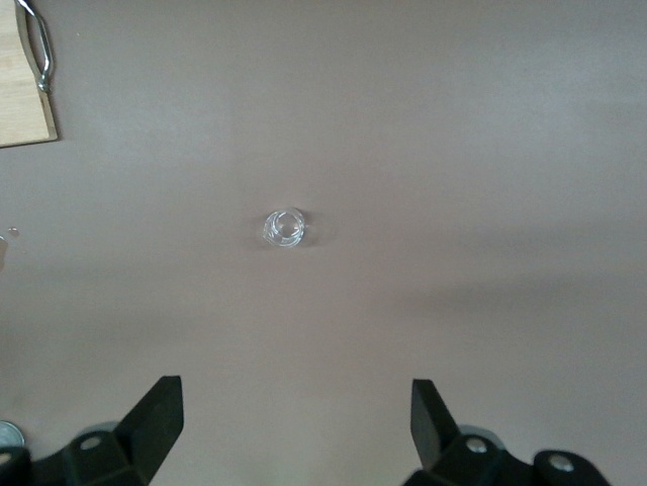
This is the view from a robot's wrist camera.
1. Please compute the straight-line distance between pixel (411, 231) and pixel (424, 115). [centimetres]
15.3 centimetres.
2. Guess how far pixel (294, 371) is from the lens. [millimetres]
590 millimetres.
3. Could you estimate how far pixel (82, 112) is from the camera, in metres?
0.518 metres.
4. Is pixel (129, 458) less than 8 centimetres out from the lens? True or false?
False.
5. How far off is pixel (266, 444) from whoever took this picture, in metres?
0.618 metres.
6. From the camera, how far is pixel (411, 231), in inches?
21.3 inches.
